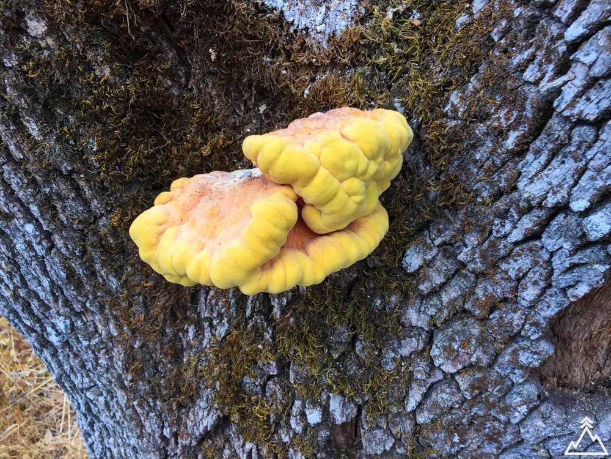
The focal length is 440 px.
The yellow fungus seen at (333, 161) width (centimetres)?
Answer: 10.8 centimetres
What's the physical length of the fungus on tree trunk seen at (278, 212) (centimetres)?
Answer: 22.5 centimetres
please estimate depth for the yellow fungus seen at (333, 161)
Give it in centimetres.
Answer: 31.7 centimetres
